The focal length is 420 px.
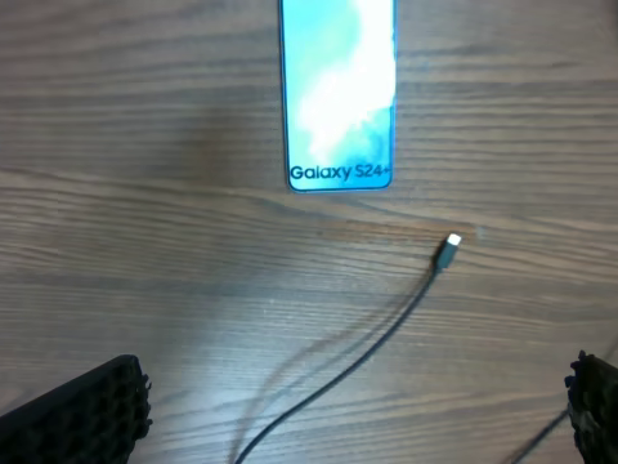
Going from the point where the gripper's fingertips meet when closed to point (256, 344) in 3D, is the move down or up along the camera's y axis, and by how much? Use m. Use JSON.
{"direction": "down", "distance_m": 0.055}

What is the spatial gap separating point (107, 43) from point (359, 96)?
0.534ft

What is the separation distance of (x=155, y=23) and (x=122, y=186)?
10.7cm

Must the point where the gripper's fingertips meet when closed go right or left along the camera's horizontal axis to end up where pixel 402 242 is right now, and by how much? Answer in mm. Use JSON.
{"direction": "right", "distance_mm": 65}

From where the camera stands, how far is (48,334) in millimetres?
324

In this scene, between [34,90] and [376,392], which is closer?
[34,90]

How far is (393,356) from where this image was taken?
346mm

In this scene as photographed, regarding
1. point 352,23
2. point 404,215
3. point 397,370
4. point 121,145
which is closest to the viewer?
point 352,23

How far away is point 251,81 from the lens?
0.284 metres

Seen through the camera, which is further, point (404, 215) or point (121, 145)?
point (404, 215)

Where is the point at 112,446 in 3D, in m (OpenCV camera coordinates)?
(-0.040, 0.044, 0.089)

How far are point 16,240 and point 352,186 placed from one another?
234mm

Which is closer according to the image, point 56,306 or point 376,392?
point 56,306

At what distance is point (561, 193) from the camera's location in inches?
12.45

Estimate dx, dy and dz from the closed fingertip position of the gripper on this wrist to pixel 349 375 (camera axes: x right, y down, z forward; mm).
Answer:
(26, 86, 253)

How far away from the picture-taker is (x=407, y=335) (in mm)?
341

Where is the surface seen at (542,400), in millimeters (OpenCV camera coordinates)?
(218, 157, 369)

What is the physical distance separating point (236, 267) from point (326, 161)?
0.339 ft

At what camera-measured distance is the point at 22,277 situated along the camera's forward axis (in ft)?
1.022

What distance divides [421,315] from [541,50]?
0.219 meters

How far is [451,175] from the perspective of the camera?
308 millimetres

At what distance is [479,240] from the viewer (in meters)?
0.323

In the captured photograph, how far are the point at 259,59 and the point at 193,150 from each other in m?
0.075

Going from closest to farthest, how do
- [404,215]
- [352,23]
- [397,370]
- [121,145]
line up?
[352,23], [121,145], [404,215], [397,370]

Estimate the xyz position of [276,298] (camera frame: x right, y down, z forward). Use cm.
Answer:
(-2.4, 5.1, 32.6)

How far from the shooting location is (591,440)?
7.7 centimetres

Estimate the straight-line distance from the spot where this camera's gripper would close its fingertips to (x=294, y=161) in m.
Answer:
0.212
